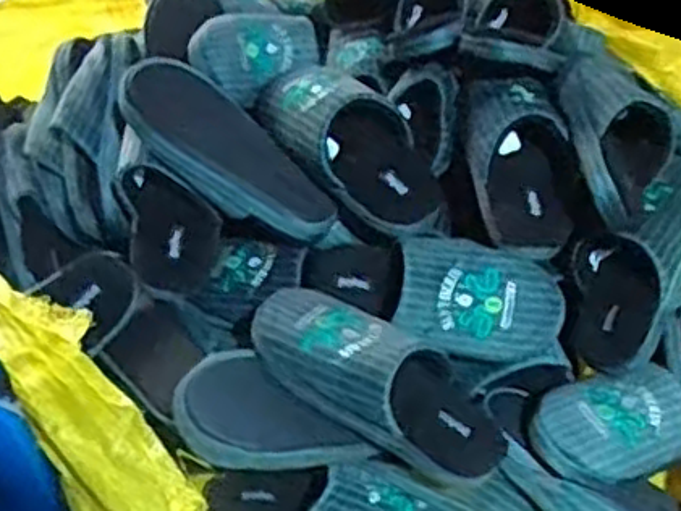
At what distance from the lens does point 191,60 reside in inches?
40.15

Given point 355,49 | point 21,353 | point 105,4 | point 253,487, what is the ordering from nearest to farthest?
point 21,353 < point 253,487 < point 355,49 < point 105,4

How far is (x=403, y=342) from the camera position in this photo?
0.843 metres

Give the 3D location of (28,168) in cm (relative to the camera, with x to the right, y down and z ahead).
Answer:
(-35.2, -9.8, 106.9)

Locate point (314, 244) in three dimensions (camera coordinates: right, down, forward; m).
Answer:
(-0.027, -0.011, 0.983)

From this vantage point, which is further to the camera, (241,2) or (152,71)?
(241,2)

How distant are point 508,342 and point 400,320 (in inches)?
4.30

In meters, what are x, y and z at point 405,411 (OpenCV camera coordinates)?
(0.058, 0.139, 0.841)

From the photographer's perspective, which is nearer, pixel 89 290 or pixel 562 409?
pixel 562 409

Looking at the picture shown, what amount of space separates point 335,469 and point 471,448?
0.130 meters

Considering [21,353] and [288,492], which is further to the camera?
[288,492]

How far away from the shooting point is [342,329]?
33.72 inches

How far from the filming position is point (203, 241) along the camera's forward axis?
3.291 feet

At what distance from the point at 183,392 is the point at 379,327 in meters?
0.187

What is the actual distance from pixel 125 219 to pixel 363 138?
27.1 cm

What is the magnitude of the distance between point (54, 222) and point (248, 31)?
0.993ft

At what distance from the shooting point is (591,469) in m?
0.849

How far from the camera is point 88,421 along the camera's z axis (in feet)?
2.648

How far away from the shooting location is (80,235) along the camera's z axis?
1.057m

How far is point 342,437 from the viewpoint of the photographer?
897 millimetres

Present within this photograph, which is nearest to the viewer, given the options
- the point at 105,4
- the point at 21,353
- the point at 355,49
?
the point at 21,353

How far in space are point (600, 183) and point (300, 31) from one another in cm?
41.6

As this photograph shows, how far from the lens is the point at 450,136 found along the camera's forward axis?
1016mm
